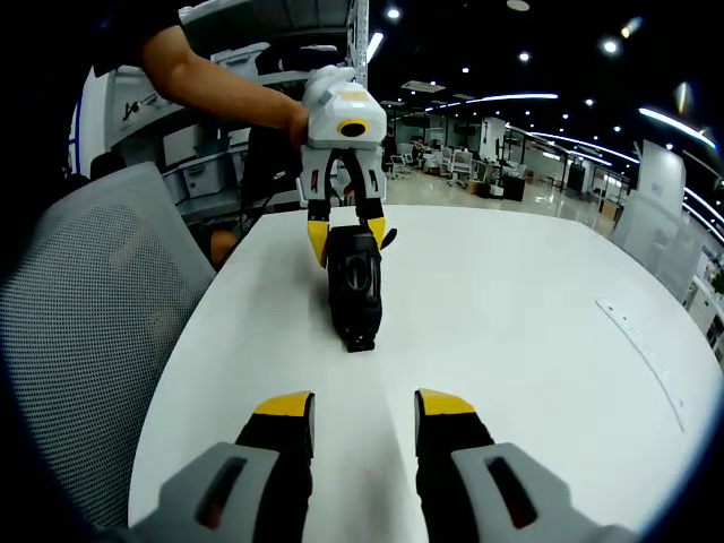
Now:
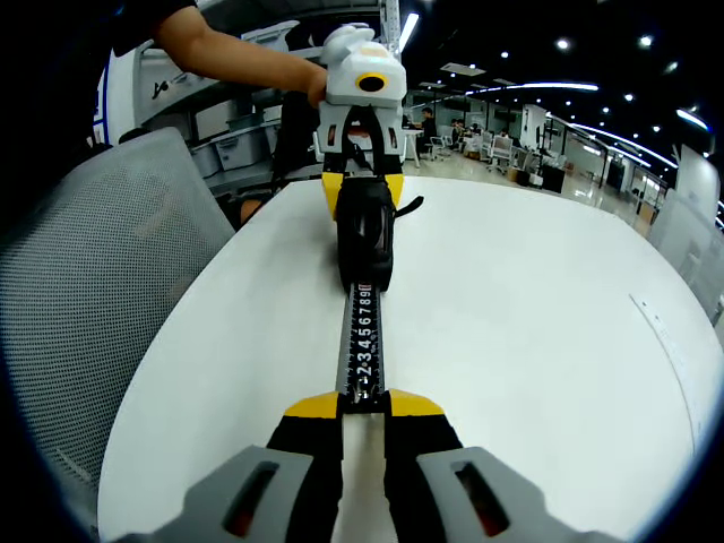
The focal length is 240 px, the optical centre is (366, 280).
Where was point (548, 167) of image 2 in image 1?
[508, 178]
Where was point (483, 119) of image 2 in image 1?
[442, 134]
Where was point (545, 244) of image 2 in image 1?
[514, 263]
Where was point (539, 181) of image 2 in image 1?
[499, 192]
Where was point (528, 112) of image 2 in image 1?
[488, 125]
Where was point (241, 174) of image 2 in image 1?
[208, 203]
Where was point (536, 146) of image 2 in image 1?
[496, 158]
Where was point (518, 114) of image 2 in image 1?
[477, 127]
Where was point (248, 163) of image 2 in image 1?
[214, 190]
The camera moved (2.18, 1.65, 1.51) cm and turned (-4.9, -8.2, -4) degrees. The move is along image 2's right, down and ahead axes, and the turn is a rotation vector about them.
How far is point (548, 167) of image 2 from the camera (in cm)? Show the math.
In image 1: (508, 178)
Lens distortion: too large to triangulate
Estimated depth ≈ 316.2 cm
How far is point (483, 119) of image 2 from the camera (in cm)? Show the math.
In image 1: (442, 134)
Lens distortion: too large to triangulate
Estimated depth ≈ 442.2 cm
